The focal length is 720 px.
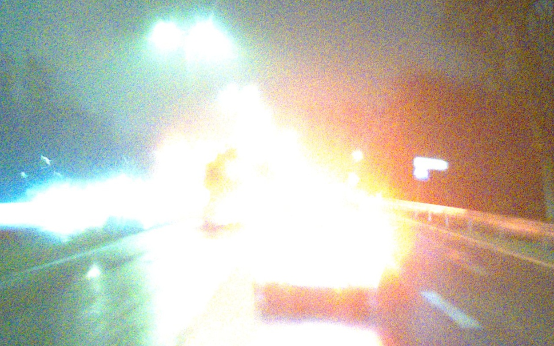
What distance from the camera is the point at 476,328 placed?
803cm

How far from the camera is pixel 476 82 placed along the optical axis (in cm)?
2165

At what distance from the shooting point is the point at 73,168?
62331 millimetres

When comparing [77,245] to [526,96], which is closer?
[77,245]

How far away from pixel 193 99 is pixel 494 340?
3668 centimetres

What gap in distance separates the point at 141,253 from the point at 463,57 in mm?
10596

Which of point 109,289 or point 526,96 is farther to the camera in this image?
point 526,96

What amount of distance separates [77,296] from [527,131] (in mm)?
14710

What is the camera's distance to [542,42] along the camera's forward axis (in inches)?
703

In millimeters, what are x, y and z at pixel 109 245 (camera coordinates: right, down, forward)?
(-4365, 1803, 18940)

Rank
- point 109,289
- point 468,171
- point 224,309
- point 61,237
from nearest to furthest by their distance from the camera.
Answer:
point 224,309
point 109,289
point 61,237
point 468,171

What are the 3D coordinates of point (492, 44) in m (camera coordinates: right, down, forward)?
(5.30, -3.01, 17.43)

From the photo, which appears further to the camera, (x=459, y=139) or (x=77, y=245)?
(x=459, y=139)

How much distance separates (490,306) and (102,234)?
584 inches

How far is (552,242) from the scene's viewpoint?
19807 mm

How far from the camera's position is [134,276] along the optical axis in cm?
1289

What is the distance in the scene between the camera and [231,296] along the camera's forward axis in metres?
10.4

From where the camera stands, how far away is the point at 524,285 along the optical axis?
11.9 meters

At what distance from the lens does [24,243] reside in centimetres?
1641

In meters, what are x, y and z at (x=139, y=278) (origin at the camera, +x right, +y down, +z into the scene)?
(-2.36, 1.73, 12.45)

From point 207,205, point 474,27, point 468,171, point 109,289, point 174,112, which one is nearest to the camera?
point 109,289

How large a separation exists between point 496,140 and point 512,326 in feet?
124

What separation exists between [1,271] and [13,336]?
591cm
